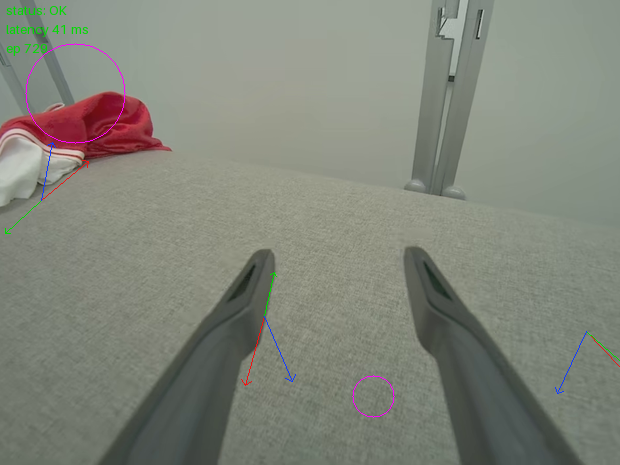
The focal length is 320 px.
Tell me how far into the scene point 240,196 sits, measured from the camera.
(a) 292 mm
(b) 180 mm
a
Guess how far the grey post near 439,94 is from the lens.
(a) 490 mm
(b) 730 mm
a
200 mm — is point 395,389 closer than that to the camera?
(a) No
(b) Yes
b
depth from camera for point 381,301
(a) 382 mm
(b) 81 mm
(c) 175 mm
c
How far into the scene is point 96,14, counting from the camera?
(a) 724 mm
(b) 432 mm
a
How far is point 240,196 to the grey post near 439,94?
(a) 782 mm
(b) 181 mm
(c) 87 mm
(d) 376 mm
d
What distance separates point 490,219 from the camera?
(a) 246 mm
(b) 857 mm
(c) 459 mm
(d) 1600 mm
a
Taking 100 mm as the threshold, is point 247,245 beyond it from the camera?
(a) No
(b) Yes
b
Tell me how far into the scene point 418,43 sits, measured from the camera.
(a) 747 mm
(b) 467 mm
b
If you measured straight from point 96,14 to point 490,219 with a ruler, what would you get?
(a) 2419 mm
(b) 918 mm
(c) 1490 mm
b
